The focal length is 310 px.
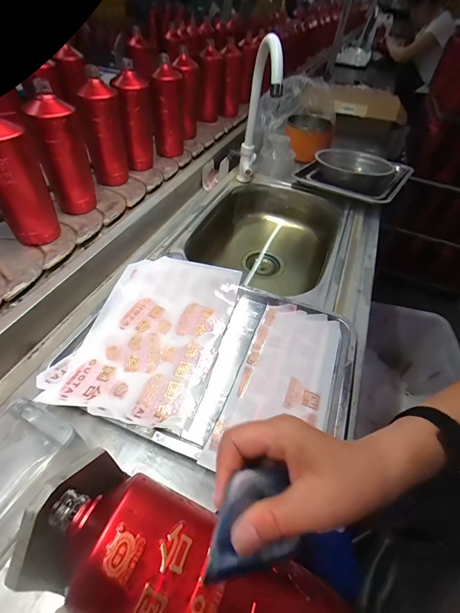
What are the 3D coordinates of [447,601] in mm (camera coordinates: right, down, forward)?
(154, 209, 217)

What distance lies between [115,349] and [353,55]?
107.30 inches

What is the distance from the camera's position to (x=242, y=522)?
196 millimetres

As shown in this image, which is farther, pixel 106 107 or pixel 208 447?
pixel 106 107

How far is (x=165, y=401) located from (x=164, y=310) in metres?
0.16

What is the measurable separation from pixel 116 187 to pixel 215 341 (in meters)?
0.47

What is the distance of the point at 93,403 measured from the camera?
14.56 inches

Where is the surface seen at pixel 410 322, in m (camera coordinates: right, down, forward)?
(0.704, 0.062, 1.200)

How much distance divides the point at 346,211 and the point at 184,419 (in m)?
0.64

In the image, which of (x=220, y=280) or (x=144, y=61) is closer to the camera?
(x=220, y=280)

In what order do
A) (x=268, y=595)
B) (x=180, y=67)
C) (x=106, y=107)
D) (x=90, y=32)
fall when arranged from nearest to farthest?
(x=268, y=595)
(x=106, y=107)
(x=180, y=67)
(x=90, y=32)

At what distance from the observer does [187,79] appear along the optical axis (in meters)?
0.81

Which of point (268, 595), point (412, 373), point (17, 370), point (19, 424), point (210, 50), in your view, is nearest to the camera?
point (268, 595)

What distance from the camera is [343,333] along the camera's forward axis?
481 mm

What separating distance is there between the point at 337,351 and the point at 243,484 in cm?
30.2

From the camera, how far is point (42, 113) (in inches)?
19.84

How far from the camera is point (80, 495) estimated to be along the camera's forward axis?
8.90 inches

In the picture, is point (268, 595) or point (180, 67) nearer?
point (268, 595)

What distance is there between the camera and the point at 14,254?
0.53 metres

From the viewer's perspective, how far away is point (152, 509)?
21.7 centimetres

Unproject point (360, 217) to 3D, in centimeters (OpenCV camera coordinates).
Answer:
(32.6, -22.1, 76.3)

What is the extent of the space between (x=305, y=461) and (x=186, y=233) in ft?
1.74

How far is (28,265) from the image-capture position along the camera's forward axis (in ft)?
1.67
